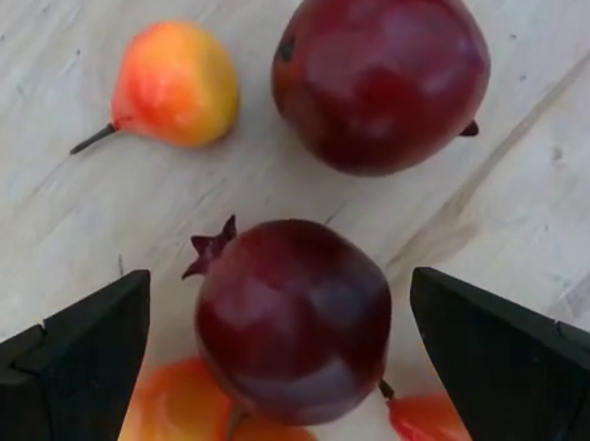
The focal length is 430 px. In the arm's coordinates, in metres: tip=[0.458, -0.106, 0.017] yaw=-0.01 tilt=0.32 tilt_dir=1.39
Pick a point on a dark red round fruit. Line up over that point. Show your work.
Dark red round fruit: pixel (381, 67)
Where the gripper would land: (279, 282)
Error right in the picture ≈ 0.018 m
Error up in the picture ≈ 0.048 m
Picture right, in the arm's axes = (cos(yaw), sin(yaw)) = (cos(-0.01), sin(-0.01)) = (1.000, -0.010)
Picture up, in the arm's axes = (-sin(yaw), cos(yaw)) = (0.010, 1.000)
Move = error right × picture right + error up × picture up = 0.018 × (1.000, -0.010) + 0.048 × (0.010, 1.000) = (0.018, 0.048) m
Target = tip + move = (0.458, -0.106) + (0.018, 0.048) = (0.476, -0.058) m
Distance to move = √(0.018² + 0.048²) = 0.051 m
Lined up before moving (within 0.02 m)? 0.051 ≥ 0.02, so no
